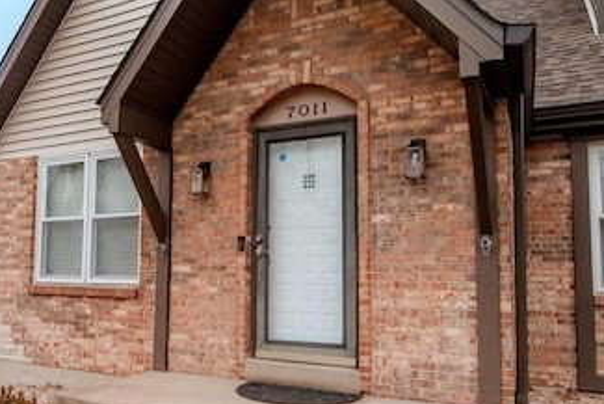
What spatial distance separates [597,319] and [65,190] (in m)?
6.35

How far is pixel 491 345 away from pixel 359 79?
2.57 m

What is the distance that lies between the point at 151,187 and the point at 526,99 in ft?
12.4

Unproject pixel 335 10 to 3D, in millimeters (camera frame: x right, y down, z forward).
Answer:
(314, -1825, 5395)

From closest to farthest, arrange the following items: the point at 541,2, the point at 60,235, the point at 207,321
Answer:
the point at 207,321, the point at 60,235, the point at 541,2

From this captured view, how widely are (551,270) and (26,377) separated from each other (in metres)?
6.26

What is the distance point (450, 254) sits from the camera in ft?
15.5

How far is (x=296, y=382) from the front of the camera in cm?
517

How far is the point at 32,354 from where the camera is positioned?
6894 mm

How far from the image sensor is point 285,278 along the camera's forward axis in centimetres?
558

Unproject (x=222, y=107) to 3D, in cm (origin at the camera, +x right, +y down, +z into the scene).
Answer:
(-84, -99, 591)

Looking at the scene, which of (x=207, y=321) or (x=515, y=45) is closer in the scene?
(x=515, y=45)

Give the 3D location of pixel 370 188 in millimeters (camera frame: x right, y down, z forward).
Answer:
(612, -116, 5087)

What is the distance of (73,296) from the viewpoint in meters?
6.71

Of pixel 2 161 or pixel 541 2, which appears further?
pixel 541 2

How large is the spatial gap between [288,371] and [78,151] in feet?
12.5

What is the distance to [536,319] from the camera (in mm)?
6314

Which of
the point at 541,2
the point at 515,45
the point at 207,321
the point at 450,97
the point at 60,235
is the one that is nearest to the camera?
the point at 515,45

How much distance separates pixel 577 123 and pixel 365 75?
2.59m

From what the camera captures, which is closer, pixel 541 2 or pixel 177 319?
pixel 177 319

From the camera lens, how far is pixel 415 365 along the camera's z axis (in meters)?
4.74

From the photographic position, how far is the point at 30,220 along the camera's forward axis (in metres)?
7.16

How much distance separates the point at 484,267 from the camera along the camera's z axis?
458 cm
